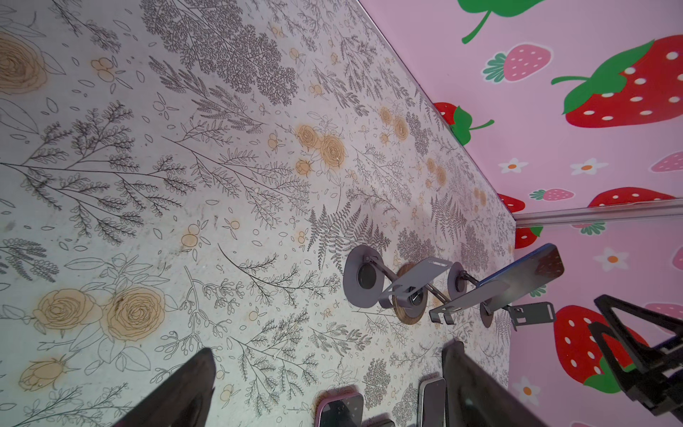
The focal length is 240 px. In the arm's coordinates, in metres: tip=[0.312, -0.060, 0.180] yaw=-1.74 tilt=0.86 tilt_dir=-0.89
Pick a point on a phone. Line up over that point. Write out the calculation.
Phone: at (340, 410)
Spot straight below the gripper: (219, 302)
Gap right in the image ≈ 0.146 m
Gap up in the image ≈ -0.135 m
Image right, in the arm's axes = (cos(yaw), sin(yaw)) = (cos(-1.74), sin(-1.74)) = (-0.168, -0.986)
Image up, in the arm's axes = (-sin(yaw), cos(yaw)) = (0.986, -0.168)
Move = gap right × image right + gap up × image up = 0.146 × (-0.168, -0.986) + (-0.135) × (0.986, -0.168) = (-0.158, -0.121) m
New position = tip + move = (0.312, -0.060) + (-0.158, -0.121) = (0.154, -0.181) m
Distance to move = √((-0.158)² + (-0.121)²) = 0.199 m
Lined up already (within 0.02 m)? 0.199 ≥ 0.02, so no
